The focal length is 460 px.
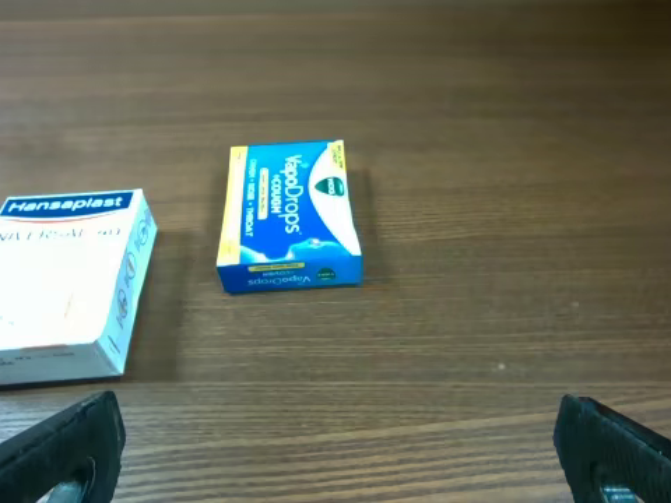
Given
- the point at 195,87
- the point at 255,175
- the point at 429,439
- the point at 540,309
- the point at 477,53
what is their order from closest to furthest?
1. the point at 429,439
2. the point at 540,309
3. the point at 255,175
4. the point at 195,87
5. the point at 477,53

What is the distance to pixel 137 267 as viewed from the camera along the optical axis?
0.860 feet

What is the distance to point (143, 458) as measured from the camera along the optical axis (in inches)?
8.27

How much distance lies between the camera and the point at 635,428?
0.242 ft

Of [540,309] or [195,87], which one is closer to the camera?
[540,309]

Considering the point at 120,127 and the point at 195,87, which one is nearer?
the point at 120,127

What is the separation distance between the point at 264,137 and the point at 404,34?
0.789ft

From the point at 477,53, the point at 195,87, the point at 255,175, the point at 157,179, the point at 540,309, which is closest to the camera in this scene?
the point at 540,309

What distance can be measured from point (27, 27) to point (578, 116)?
589mm

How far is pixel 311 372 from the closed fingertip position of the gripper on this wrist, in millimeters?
147

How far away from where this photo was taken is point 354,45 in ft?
1.592

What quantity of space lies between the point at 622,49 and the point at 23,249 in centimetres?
58.4

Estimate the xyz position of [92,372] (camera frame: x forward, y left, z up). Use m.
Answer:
(0.225, 0.119, -0.059)

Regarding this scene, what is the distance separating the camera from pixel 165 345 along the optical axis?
0.249 meters

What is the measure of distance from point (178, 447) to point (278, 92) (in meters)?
0.316

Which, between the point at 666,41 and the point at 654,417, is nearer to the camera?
the point at 654,417

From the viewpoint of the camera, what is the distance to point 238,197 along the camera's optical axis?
0.284 meters

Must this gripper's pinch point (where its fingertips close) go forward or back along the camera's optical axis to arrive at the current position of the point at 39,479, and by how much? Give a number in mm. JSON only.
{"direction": "back", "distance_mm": 25}

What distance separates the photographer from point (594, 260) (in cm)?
28.7

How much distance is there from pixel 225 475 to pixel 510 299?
0.181 meters

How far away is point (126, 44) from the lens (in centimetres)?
48.6

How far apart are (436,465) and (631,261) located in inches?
7.45

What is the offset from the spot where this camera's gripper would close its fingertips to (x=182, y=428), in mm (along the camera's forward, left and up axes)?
(125, 76, -50)

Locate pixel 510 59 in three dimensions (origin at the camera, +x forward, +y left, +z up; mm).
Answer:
(466, -184, 202)

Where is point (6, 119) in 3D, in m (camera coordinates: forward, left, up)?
(0.394, 0.281, 0.113)

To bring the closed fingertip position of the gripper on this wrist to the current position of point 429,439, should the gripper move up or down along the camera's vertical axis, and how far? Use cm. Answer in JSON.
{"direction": "down", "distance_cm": 5.5}

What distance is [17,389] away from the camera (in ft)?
0.766
